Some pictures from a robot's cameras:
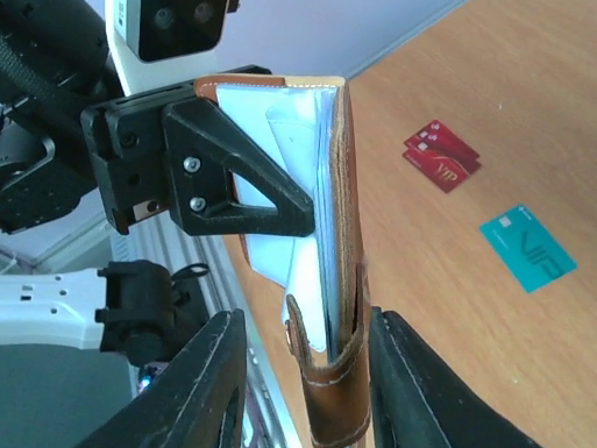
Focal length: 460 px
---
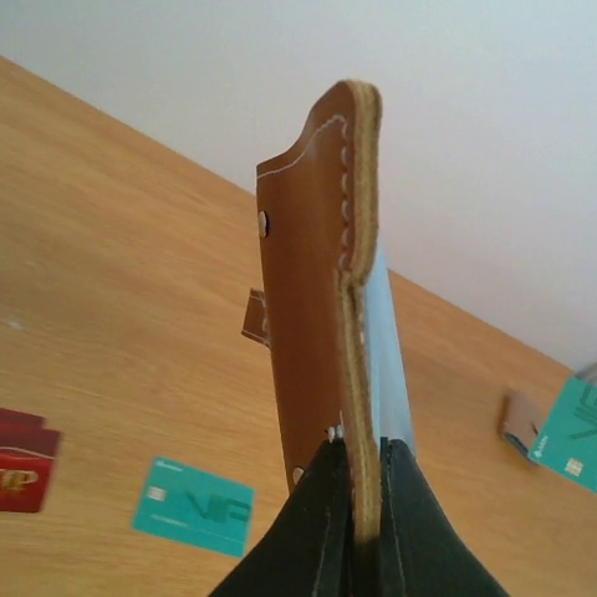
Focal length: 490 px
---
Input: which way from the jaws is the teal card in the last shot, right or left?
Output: left
